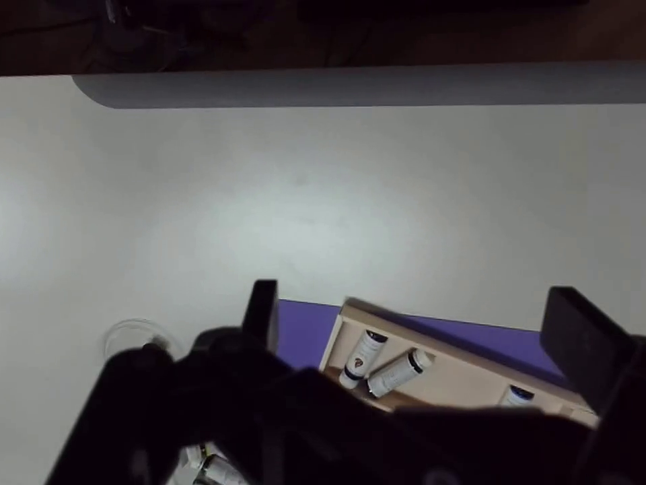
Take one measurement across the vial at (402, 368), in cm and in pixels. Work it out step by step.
Physical size ≈ 7.7 cm
Edge pixels: (368, 389), (429, 354)
Apparent size = √((429 - 368)² + (389 - 354)²) = 70 px
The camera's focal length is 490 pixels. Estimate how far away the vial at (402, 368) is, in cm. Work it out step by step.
Distance from the camera = focal length × physical size / apparent size = 490 × 7.7 / 70 = 53.9 cm
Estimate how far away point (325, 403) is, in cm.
8.9
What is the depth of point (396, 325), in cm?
52.0
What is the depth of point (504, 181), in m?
0.457
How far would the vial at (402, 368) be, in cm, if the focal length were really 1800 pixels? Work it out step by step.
Distance from the camera = focal length × physical size / apparent size = 1800 × 7.7 / 70 = 198.0 cm
